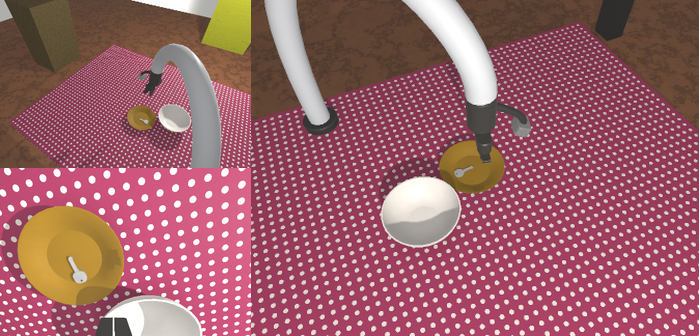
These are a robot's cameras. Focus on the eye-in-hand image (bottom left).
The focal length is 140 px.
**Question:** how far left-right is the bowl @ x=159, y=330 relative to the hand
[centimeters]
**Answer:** 9.2 right

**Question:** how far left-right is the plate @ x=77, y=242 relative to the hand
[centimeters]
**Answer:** 5.5 left

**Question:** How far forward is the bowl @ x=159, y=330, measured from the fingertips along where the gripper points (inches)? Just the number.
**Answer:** 5.2

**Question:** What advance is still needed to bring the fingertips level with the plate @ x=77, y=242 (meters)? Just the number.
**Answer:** 0.138

